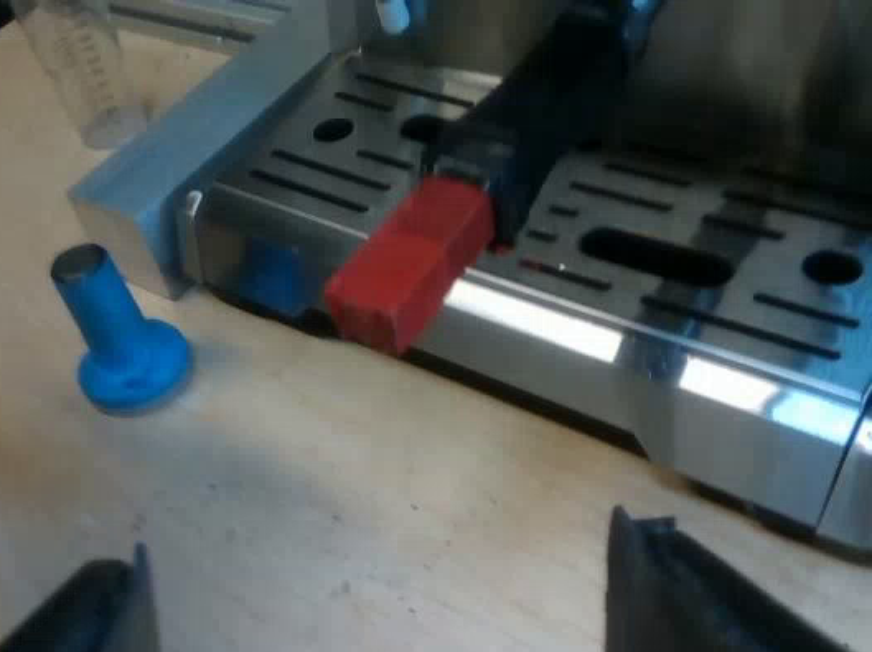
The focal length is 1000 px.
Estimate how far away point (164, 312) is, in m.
0.478
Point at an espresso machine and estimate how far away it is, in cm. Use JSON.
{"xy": [665, 280], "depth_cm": 34.8}
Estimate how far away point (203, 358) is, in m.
0.450
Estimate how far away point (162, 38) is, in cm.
67.2
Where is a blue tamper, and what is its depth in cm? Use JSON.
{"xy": [137, 361], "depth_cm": 42.7}
